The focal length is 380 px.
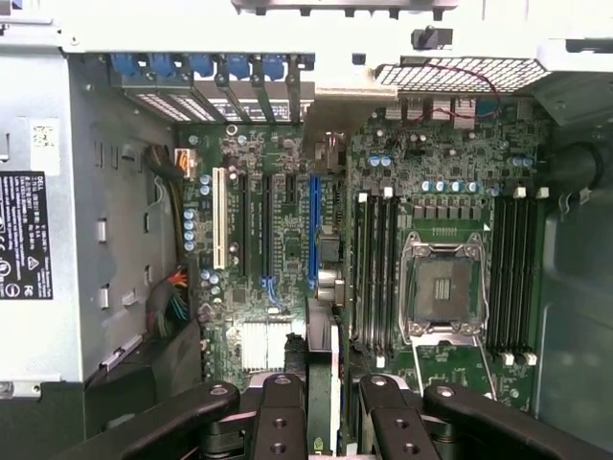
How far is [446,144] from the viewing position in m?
0.327

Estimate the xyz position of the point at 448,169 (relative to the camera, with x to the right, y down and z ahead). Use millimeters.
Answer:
(125, -57, 329)

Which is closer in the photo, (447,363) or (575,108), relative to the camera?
(575,108)

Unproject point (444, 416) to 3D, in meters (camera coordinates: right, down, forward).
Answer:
(0.035, 0.046, 0.095)

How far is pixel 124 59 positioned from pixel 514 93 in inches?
10.74

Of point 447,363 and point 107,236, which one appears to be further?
point 447,363

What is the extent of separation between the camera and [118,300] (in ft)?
0.754

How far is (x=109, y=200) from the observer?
221mm

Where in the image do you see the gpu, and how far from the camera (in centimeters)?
[324,382], 12.8 centimeters

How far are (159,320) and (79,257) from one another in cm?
9.3

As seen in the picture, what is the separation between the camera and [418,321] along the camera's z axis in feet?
1.111

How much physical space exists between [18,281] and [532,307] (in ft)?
1.260

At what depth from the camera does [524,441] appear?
0.262ft

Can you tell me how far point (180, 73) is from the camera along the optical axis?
212 millimetres

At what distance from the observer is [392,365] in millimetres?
342

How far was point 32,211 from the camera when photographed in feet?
0.602

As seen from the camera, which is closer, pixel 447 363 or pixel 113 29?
pixel 113 29

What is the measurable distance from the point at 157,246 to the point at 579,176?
0.336 metres
